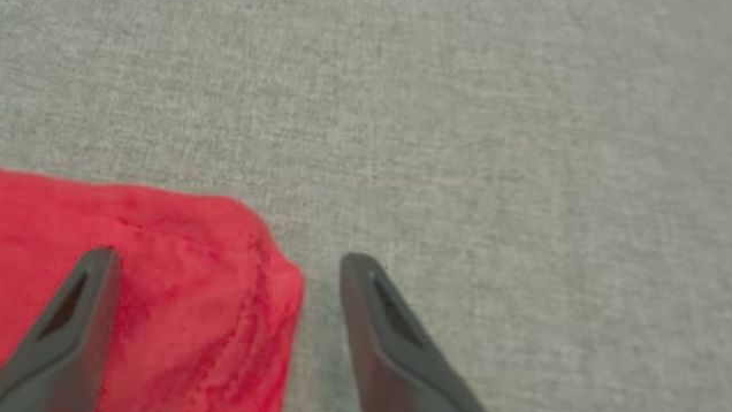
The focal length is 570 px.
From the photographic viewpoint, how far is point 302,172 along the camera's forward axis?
126mm

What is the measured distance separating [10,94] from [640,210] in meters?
0.148

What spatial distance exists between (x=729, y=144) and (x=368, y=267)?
0.112 meters

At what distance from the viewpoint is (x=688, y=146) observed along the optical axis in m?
0.159

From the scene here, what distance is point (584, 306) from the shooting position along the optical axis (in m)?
0.127

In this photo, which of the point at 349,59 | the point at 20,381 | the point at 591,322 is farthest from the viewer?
the point at 349,59

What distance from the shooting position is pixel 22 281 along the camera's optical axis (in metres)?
0.095

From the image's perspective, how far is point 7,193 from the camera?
0.104 meters

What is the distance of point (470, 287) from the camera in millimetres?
122

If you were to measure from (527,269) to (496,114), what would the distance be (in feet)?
0.136

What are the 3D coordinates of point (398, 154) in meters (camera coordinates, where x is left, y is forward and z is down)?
(-0.007, 0.135, -0.012)

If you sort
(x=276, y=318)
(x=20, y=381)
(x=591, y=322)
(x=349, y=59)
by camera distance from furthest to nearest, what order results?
(x=349, y=59), (x=591, y=322), (x=276, y=318), (x=20, y=381)

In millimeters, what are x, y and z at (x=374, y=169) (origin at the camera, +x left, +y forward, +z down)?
(-1, 131, -8)

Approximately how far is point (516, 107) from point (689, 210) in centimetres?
4.6

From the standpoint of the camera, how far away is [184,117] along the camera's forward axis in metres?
0.125

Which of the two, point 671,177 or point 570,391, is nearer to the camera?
point 570,391

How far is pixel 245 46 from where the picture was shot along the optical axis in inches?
5.57

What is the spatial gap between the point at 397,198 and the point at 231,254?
4.0 centimetres

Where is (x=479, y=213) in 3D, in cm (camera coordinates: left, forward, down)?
(-2.4, 13.2, 0.2)

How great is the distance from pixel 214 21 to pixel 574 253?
0.102 m

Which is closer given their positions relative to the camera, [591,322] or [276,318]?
[276,318]

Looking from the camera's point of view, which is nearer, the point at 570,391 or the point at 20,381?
the point at 20,381

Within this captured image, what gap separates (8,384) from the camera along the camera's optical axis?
65 millimetres
